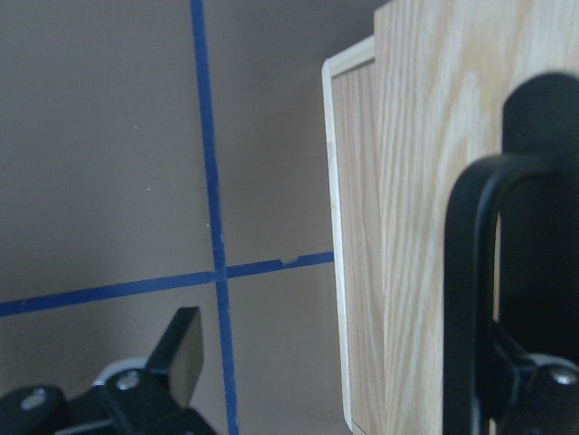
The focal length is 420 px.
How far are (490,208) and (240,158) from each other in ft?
0.779

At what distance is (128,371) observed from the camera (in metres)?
0.104

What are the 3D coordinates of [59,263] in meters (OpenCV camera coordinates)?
(-0.164, 0.033, 0.292)

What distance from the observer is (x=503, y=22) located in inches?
6.77

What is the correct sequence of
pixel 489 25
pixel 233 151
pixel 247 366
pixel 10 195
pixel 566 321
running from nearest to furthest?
1. pixel 566 321
2. pixel 489 25
3. pixel 10 195
4. pixel 233 151
5. pixel 247 366

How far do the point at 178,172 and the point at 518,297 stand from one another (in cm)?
24.4

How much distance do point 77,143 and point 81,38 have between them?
2.75 inches

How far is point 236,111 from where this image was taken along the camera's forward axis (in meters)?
0.328

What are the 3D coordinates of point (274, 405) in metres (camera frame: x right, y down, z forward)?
(-0.019, 0.165, 0.369)

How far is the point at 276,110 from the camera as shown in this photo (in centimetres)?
34.0

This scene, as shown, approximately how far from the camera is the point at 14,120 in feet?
0.896

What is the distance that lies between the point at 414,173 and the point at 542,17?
9.3 centimetres

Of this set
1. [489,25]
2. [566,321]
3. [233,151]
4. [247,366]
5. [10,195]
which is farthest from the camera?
[247,366]

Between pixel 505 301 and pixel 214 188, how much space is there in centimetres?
23.1

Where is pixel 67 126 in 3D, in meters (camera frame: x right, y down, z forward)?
(-0.155, -0.061, 0.285)

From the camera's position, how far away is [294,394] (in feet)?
1.230

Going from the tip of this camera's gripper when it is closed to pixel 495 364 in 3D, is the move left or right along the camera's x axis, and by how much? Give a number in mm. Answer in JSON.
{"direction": "right", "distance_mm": 43}

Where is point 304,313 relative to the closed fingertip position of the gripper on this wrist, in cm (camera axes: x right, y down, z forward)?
(-0.5, 4.6, 21.1)

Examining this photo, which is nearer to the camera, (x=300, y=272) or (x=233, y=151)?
(x=233, y=151)

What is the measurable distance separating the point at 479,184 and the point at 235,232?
23.8cm

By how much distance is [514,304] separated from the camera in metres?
0.147

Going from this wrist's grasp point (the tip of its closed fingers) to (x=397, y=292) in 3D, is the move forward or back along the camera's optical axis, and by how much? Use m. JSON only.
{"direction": "forward", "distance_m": 0.093}

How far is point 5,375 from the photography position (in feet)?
0.941

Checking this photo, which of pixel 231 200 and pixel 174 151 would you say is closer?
pixel 174 151

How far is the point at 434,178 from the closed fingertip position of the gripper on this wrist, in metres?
0.101

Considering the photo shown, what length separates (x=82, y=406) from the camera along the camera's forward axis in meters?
0.100
